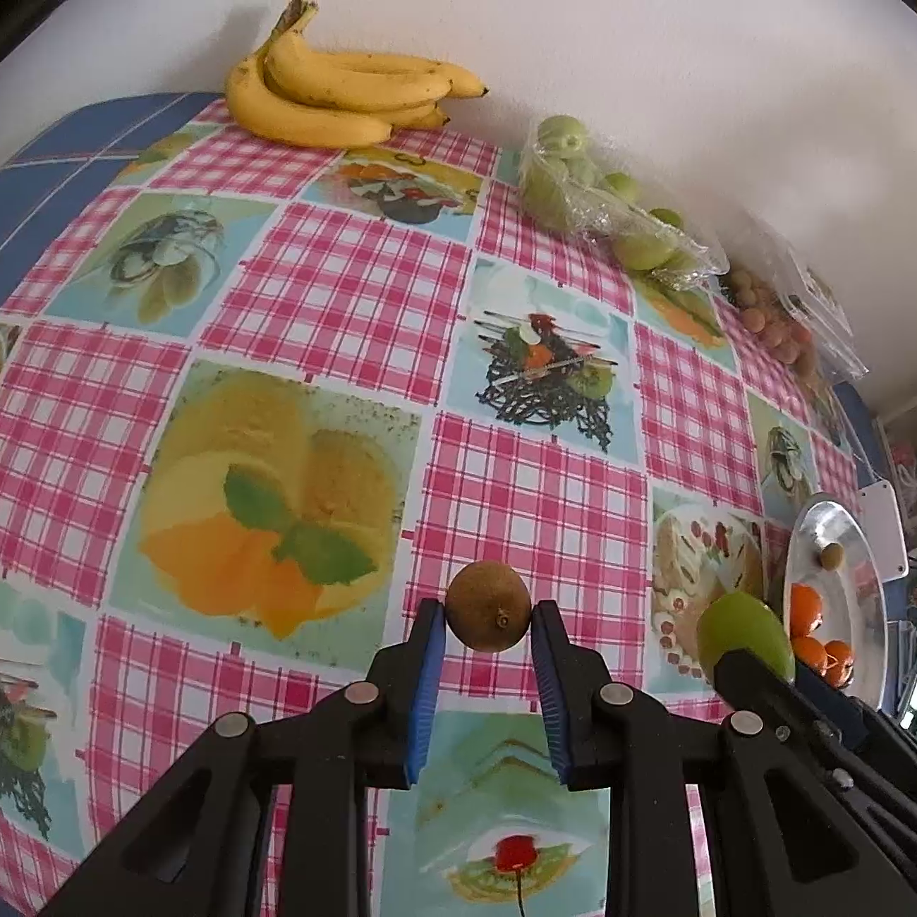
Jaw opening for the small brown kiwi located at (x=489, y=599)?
0.9 inches
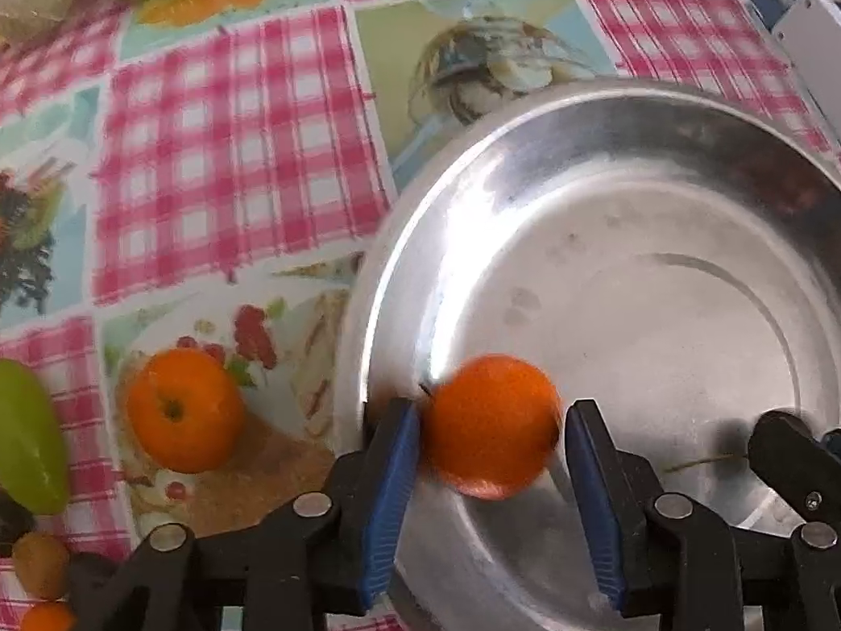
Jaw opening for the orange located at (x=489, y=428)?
1.4 inches
